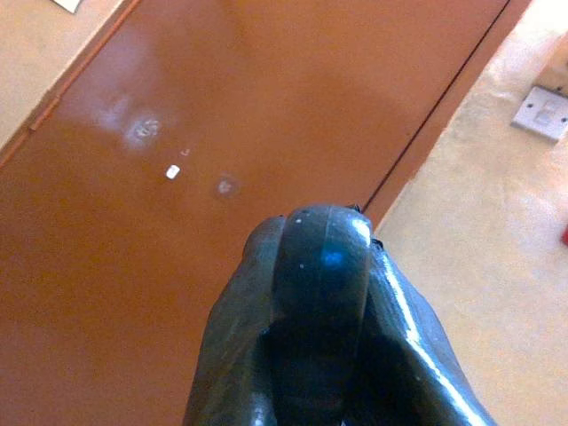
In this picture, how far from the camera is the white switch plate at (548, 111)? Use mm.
About 682 millimetres.
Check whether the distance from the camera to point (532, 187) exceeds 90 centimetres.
No.
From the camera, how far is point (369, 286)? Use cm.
About 6.6 centimetres.
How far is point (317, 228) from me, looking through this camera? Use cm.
About 6.3 centimetres.
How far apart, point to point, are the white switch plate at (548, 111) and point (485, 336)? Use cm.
About 43.4 centimetres.
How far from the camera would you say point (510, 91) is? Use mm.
About 710 millimetres.
